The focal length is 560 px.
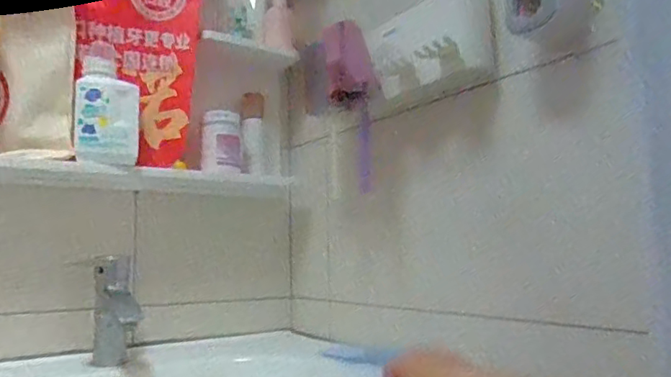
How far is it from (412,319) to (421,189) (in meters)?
0.195

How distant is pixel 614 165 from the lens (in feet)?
1.956

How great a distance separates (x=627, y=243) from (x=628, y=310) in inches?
3.09

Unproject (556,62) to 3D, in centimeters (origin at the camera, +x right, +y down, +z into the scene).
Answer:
(24.5, -14.0, 61.6)

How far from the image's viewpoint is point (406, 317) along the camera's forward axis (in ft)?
2.746

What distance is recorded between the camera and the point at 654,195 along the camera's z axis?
0.564m

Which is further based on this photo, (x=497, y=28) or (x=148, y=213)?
(x=148, y=213)

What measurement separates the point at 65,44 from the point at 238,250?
430 millimetres

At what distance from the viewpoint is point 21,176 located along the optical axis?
761mm

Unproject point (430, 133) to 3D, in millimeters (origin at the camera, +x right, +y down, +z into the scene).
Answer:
(133, -77, 776)

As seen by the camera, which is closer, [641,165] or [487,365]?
[641,165]

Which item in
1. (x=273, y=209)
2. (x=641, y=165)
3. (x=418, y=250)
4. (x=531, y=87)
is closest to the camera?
(x=641, y=165)

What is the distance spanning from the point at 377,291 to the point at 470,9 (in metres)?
0.445

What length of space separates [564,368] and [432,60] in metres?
0.398

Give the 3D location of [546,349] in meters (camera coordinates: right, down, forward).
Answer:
(0.247, 0.188, 0.650)

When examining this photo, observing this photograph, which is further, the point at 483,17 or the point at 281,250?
the point at 281,250

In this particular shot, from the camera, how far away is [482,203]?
2.517 feet

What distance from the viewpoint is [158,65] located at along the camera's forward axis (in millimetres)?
869

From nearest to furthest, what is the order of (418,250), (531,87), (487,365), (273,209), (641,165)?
(641,165) → (531,87) → (487,365) → (418,250) → (273,209)

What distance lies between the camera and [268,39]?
3.310 ft

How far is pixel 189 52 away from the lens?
0.882m

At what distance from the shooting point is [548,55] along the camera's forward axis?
61.6 cm
